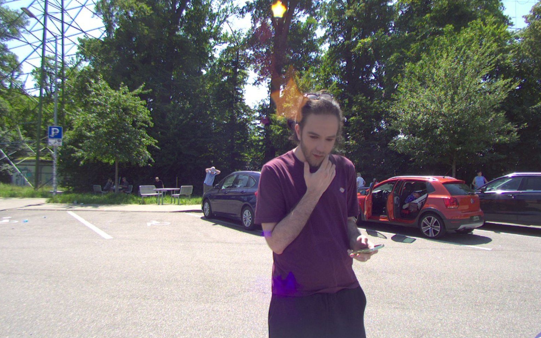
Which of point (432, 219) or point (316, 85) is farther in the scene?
point (432, 219)

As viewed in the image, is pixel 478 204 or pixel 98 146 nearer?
pixel 478 204

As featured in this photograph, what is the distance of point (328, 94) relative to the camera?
55.3 inches

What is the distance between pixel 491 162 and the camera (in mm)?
20176

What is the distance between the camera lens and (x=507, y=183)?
1084 centimetres

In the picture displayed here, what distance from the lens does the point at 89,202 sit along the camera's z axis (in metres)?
16.1

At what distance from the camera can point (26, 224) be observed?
9672 mm

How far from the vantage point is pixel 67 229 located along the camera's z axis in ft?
29.0

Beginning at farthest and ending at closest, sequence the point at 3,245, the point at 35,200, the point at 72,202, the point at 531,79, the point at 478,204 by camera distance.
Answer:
the point at 531,79 > the point at 35,200 > the point at 72,202 > the point at 478,204 > the point at 3,245

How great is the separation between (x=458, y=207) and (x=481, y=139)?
36.6 ft

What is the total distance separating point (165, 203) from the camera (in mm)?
16993

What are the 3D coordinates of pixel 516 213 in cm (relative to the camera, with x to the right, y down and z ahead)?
(664, 115, 942)

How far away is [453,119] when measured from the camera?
16.3 m

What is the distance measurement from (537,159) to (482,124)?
7.47 metres

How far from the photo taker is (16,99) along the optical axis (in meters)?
52.8

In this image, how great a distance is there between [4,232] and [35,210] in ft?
18.5

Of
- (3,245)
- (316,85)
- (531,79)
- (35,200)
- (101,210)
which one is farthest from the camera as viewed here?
(531,79)

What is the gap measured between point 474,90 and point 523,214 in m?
13.1

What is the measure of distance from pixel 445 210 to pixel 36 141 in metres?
35.8

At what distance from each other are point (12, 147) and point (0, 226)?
1459 inches

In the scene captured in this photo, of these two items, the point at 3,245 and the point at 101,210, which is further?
the point at 101,210

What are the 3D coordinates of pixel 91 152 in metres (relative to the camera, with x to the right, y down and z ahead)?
(-9.26, -0.83, 17.59)

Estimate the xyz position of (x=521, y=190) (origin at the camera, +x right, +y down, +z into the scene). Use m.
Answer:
(6.72, 0.56, 9.38)
